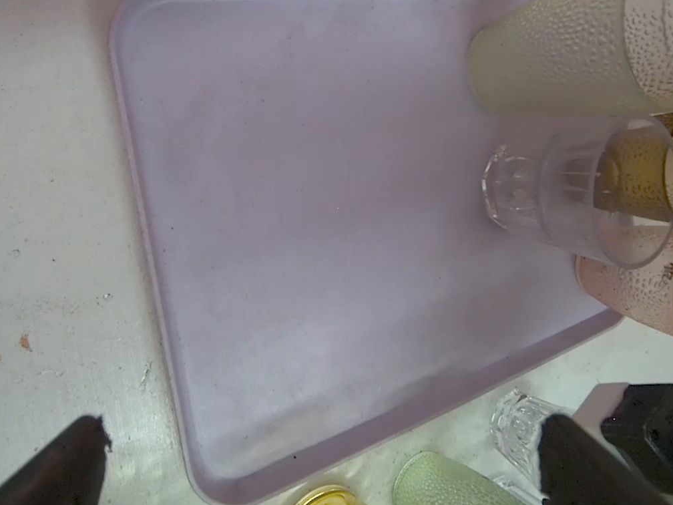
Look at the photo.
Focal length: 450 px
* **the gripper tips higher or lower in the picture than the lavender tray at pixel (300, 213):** lower
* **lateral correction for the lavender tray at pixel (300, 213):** left
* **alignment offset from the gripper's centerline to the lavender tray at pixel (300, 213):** left: 0.011 m / down: 0.043 m
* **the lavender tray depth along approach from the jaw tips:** 0.170 m
